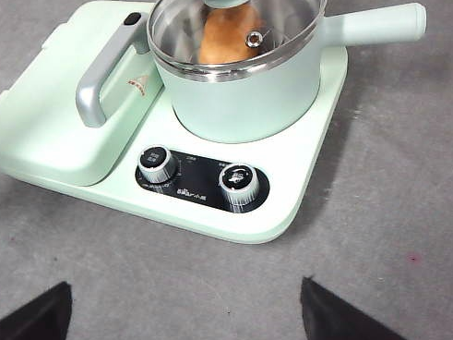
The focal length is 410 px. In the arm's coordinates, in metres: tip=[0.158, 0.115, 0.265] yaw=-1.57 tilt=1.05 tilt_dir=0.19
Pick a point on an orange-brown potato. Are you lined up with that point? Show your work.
Orange-brown potato: pixel (228, 25)
Where the gripper would land if lowered straight down: below the picture
Offset right in the picture ~ 0.008 m
Offset up in the picture ~ 0.288 m
Picture right, in the arm's axes = (cos(yaw), sin(yaw)) = (cos(-1.57), sin(-1.57)) = (0.001, -1.000)
Picture up, in the arm's axes = (-sin(yaw), cos(yaw)) = (1.000, 0.001)
Move = offset right * picture right + offset up * picture up = 0.008 * (0.001, -1.000) + 0.288 * (1.000, 0.001) = (0.288, -0.008) m
New position = tip + move = (0.158, 0.115) + (0.288, -0.008) = (0.446, 0.107) m
Length of the move = sqrt(0.288**2 + (-0.008)**2) = 0.288 m
Lined up (within 0.02 m)? 0.288 >= 0.02, so no
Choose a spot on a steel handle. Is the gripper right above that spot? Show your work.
Steel handle: pixel (132, 33)
Where the gripper would land if lowered straight down: below the picture
Offset right in the picture ~ -0.089 m
Offset up in the picture ~ 0.334 m
Picture right, in the arm's axes = (cos(yaw), sin(yaw)) = (cos(-1.57), sin(-1.57)) = (0.001, -1.000)
Picture up, in the arm's axes = (-sin(yaw), cos(yaw)) = (1.000, 0.001)
Move = offset right * picture right + offset up * picture up = -0.089 * (0.001, -1.000) + 0.334 * (1.000, 0.001) = (0.334, 0.089) m
New position = tip + move = (0.158, 0.115) + (0.334, 0.089) = (0.492, 0.204) m
Length of the move = sqrt(0.334**2 + 0.089**2) = 0.346 m
Lined up (within 0.02 m)? 0.346 >= 0.02, so no
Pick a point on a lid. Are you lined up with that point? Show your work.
Lid: pixel (209, 36)
Where the gripper would land if lowered straight down: below the picture
Offset right in the picture ~ -0.009 m
Offset up in the picture ~ 0.282 m
Picture right, in the arm's axes = (cos(yaw), sin(yaw)) = (cos(-1.57), sin(-1.57)) = (0.001, -1.000)
Picture up, in the arm's axes = (-sin(yaw), cos(yaw)) = (1.000, 0.001)
Move = offset right * picture right + offset up * picture up = -0.009 * (0.001, -1.000) + 0.282 * (1.000, 0.001) = (0.282, 0.009) m
New position = tip + move = (0.158, 0.115) + (0.282, 0.009) = (0.440, 0.124) m
Length of the move = sqrt(0.282**2 + 0.009**2) = 0.282 m
Lined up (within 0.02 m)? 0.282 >= 0.02, so no
